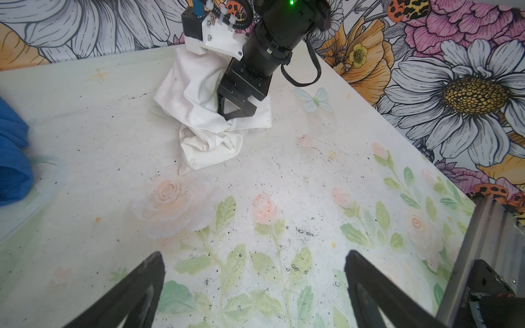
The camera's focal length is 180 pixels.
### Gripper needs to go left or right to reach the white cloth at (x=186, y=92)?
Confirmed: left.

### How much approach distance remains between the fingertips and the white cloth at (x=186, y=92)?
Around 0.240 meters forward.

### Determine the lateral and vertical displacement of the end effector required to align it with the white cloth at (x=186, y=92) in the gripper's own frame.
It's 0.105 meters left and 0.044 meters up.

